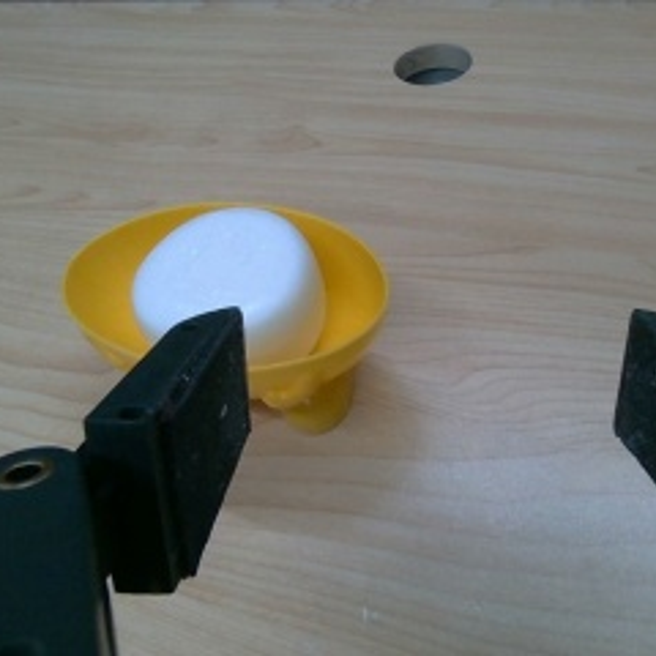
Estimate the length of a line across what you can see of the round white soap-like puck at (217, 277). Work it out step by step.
True size: about 6.6 cm
Endpoints: (145, 259), (323, 304)
Size in pixels = sqrt((323 - 145)^2 + (304 - 259)^2) = 184 px
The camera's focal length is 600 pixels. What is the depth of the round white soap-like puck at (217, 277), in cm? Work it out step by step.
Depth = focal length * true size / size in pixels = 600 * 6.6 / 184 = 21.5 cm
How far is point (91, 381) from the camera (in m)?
0.262
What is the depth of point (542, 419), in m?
0.221
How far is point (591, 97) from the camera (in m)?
0.337
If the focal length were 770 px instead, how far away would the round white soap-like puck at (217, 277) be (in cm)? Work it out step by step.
Depth = focal length * true size / size in pixels = 770 * 6.6 / 184 = 27.6 cm
